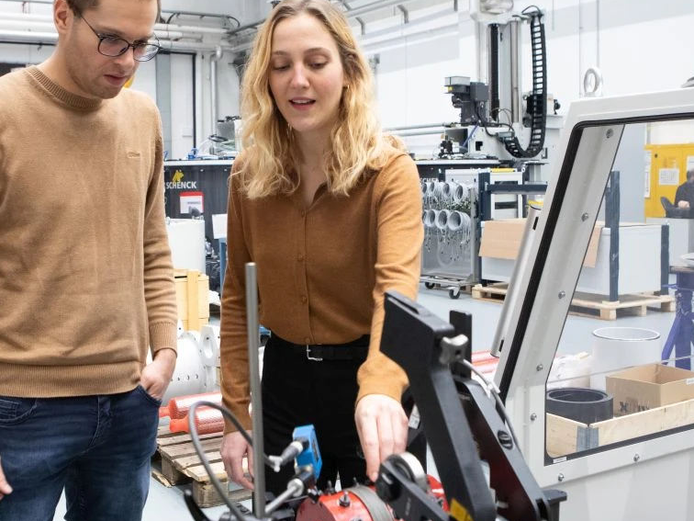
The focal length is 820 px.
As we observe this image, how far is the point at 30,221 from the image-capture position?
4.69 feet

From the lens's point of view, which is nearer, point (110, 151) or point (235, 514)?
point (235, 514)

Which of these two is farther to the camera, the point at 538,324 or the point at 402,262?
the point at 538,324

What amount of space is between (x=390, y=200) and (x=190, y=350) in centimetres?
313

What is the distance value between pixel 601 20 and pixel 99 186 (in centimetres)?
802

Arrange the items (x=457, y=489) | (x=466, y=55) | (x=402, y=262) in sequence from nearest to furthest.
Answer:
(x=457, y=489) → (x=402, y=262) → (x=466, y=55)

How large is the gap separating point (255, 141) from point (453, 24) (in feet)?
30.6

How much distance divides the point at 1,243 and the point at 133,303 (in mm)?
295

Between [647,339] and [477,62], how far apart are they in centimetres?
817

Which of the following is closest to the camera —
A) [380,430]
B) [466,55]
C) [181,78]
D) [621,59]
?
[380,430]

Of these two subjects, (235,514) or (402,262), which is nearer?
(235,514)

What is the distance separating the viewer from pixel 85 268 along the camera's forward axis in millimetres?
1493

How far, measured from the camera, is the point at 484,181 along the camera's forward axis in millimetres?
7347

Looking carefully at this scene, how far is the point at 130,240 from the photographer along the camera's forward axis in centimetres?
160

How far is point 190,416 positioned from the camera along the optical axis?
1060mm

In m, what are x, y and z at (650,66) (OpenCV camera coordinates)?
(2.95, -1.90, 8.09)

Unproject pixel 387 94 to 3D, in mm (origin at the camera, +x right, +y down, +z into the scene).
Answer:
(576, -2371, 11598)

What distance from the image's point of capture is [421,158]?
8.39m

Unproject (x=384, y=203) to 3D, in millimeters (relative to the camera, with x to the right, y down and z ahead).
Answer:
(66, -104, 1484)

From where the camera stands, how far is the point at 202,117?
46.7 ft

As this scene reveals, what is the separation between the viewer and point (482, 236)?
743 centimetres

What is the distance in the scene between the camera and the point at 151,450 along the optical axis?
5.62ft

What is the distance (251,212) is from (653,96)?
2.54ft
